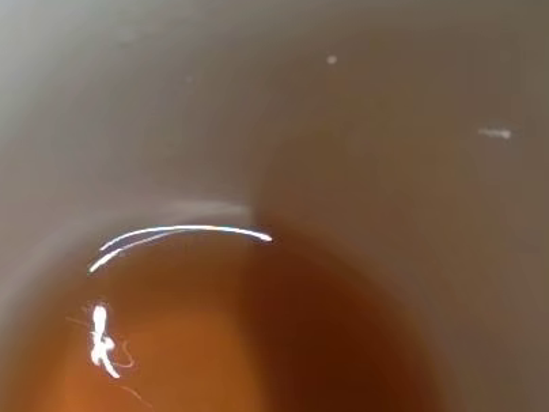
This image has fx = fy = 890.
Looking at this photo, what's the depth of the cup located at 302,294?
154 mm.

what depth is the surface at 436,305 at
143 mm.

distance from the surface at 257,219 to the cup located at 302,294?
15 mm.

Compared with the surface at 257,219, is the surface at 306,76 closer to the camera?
Yes.

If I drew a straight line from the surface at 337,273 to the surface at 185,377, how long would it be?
31 mm.

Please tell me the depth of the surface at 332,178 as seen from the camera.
144 mm.

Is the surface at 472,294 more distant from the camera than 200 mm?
No.

